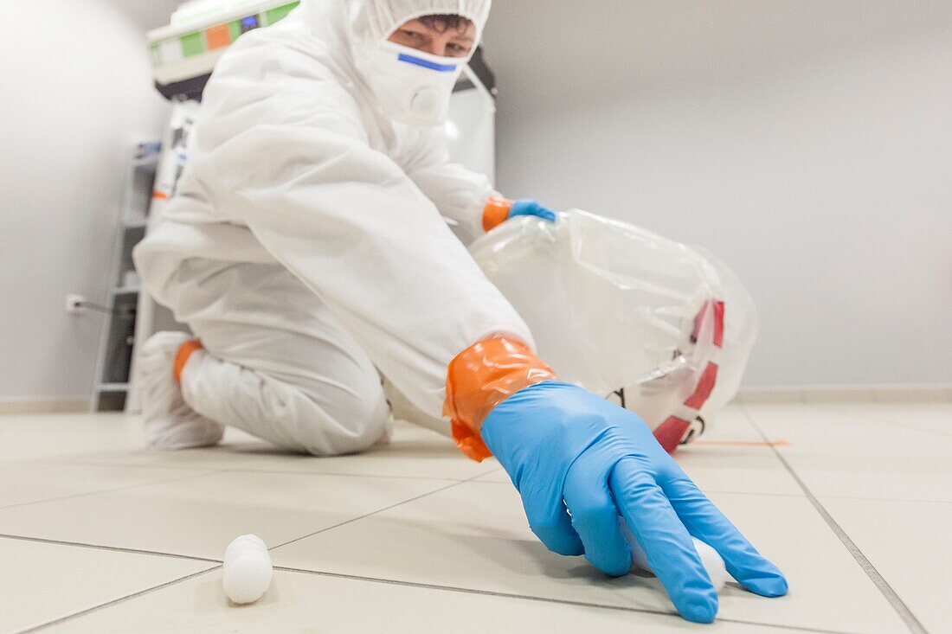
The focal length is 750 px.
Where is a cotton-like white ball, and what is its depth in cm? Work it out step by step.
Position in the image: (702, 550)
Edges: (625, 538), (730, 575)
Apparent size = √((730 − 625)² + (575 − 538)²) = 111 px
Actual size ≈ 6.0 cm
Depth = focal length × actual size / apparent size = 750 × 6.0 / 111 = 40.5 cm
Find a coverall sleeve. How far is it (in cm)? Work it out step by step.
Position in the image: (345, 217)
Edges: (220, 68), (457, 351)
Apparent size = √((457 − 220)² + (351 − 68)²) = 369 px
Actual size ≈ 31.9 cm
Depth = focal length × actual size / apparent size = 750 × 31.9 / 369 = 64.8 cm
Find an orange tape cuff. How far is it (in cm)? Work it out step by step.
Position in the image: (487, 387)
Edges: (453, 438), (520, 342)
Apparent size = √((520 − 453)² + (438 − 342)²) = 117 px
Actual size ≈ 8.2 cm
Depth = focal length × actual size / apparent size = 750 × 8.2 / 117 = 52.6 cm
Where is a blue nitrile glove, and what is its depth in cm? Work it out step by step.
Position in the image: (613, 484)
Edges: (498, 405), (776, 596)
Apparent size = √((776 − 498)² + (596 − 405)²) = 337 px
Actual size ≈ 19.7 cm
Depth = focal length × actual size / apparent size = 750 × 19.7 / 337 = 43.8 cm
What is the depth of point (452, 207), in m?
1.139
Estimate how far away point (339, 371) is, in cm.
99.7
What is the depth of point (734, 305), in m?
0.921
